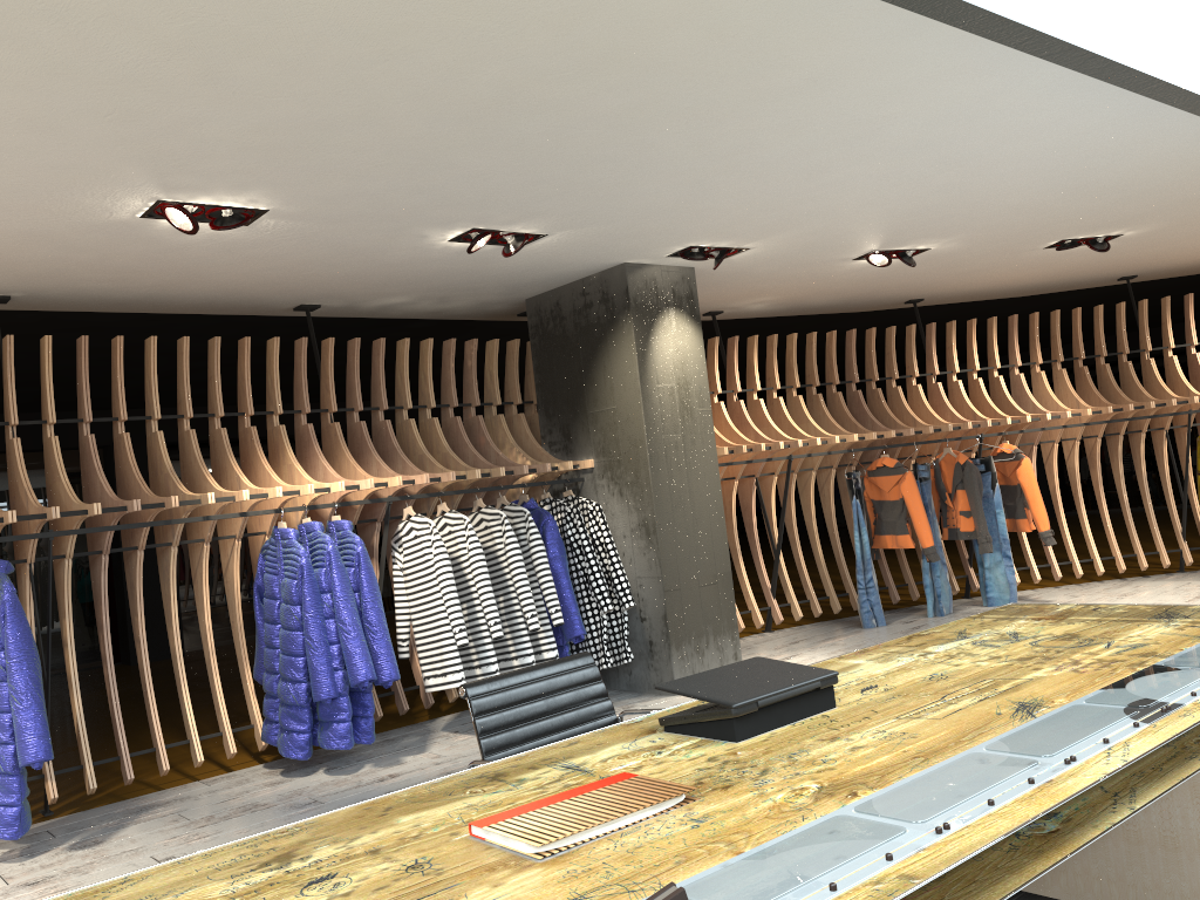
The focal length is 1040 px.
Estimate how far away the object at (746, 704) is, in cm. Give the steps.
Edges: (660, 723), (837, 672)
True size ≈ 43.7 cm
Apparent size = √((837 − 660)² + (723 − 672)²) = 184 px
Distance from the camera = focal length × true size ÷ apparent size = 1040 × 43.7 ÷ 184 = 247.0 cm
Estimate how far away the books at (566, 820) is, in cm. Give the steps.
Edges: (494, 843), (677, 784)
True size ≈ 34.4 cm
Apparent size = √((677 − 494)² + (843 − 784)²) = 192 px
Distance from the camera = focal length × true size ÷ apparent size = 1040 × 34.4 ÷ 192 = 186.3 cm
